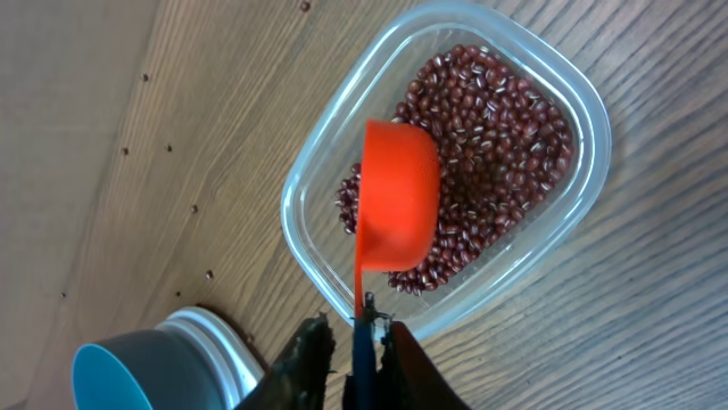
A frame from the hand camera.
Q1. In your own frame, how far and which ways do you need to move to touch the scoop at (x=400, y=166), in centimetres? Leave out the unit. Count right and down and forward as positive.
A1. [1.4, -2.8, 5.5]

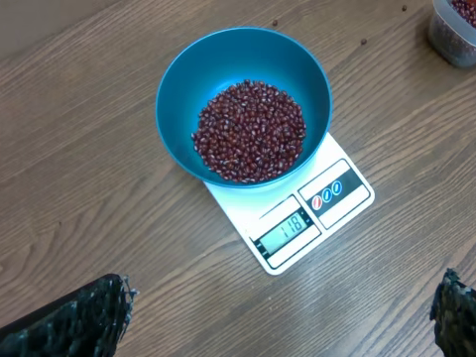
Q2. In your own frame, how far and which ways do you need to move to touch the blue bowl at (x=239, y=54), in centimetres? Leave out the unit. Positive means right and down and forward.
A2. [-4.8, -4.1, 30.2]

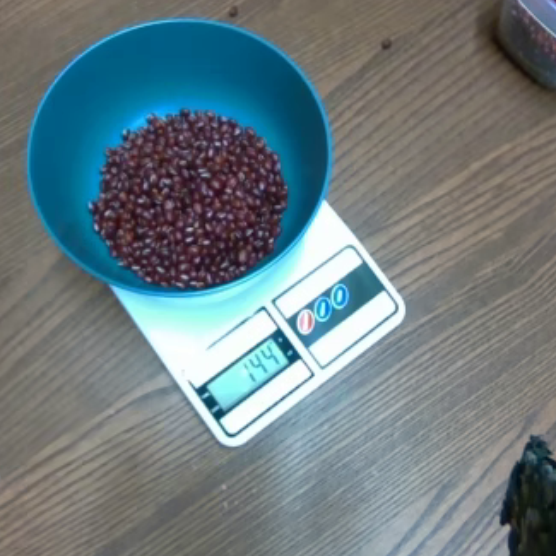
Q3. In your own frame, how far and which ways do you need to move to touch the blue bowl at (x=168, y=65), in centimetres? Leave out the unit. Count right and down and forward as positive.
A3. [-5.0, -4.1, 30.2]

